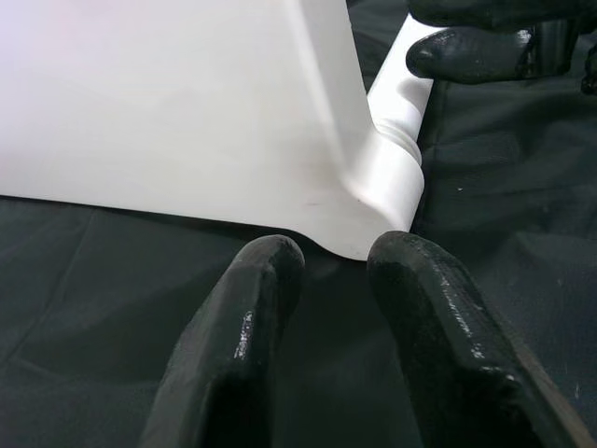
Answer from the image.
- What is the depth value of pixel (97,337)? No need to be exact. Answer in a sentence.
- From where the picture was taken, pixel (97,337) is about 186 mm away.
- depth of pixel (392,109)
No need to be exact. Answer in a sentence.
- The distance from the camera to pixel (392,109) comes out to 191 mm.
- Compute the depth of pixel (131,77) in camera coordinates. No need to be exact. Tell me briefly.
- Measured from the camera, pixel (131,77) is 121 mm away.
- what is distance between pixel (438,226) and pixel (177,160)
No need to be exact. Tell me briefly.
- Between pixel (438,226) and pixel (177,160), the distance is 119 mm.
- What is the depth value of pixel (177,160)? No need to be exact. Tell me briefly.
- Pixel (177,160) appears at a camera distance of 154 mm.
